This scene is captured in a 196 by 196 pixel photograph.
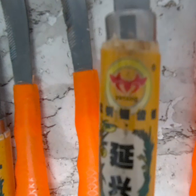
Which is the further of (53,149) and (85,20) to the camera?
(53,149)

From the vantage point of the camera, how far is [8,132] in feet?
0.472

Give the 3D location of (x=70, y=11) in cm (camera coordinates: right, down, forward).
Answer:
(-1.5, -4.6, 11.8)

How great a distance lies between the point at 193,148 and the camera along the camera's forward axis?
0.125 m

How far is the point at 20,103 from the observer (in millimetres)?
135

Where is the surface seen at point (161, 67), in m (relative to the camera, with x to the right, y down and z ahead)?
(0.040, -0.017, 0.118)

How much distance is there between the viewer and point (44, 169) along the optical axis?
14.4 cm

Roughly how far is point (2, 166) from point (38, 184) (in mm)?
27

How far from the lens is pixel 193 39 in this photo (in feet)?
0.365

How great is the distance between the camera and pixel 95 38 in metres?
0.124

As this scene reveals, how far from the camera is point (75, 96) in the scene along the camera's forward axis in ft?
0.418

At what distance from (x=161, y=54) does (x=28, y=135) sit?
3.98 inches

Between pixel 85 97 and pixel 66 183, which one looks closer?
pixel 85 97

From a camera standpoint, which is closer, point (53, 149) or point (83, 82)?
point (83, 82)

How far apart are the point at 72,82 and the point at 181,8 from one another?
78mm

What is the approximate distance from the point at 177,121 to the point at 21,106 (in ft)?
0.342

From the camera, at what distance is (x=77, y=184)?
0.151 metres
